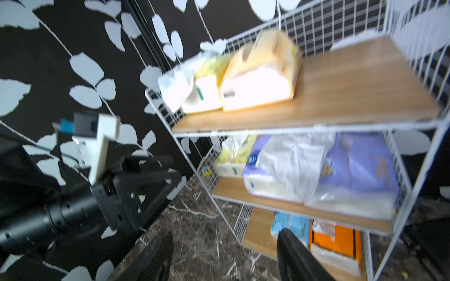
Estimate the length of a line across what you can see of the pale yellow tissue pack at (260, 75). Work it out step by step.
True size ≈ 7.8 cm
Edges: (255, 41), (265, 104)
Size in pixels = √((265 - 255)² + (104 - 41)²) = 64 px
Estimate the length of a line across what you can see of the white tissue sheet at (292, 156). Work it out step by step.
True size ≈ 8.9 cm
Edges: (264, 145), (321, 168)
Size in pixels = √((321 - 264)² + (168 - 145)²) = 61 px
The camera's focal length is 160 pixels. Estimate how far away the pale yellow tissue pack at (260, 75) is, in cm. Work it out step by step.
Depth = focal length × true size / size in pixels = 160 × 7.8 / 64 = 19.5 cm
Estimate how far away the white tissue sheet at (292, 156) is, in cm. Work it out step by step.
Depth = focal length × true size / size in pixels = 160 × 8.9 / 61 = 23.3 cm
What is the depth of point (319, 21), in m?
0.33
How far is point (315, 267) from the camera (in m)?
0.06
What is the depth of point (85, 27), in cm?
51.9
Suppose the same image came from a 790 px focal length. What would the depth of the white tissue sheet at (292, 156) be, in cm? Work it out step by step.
Depth = focal length × true size / size in pixels = 790 × 8.9 / 61 = 115.3 cm
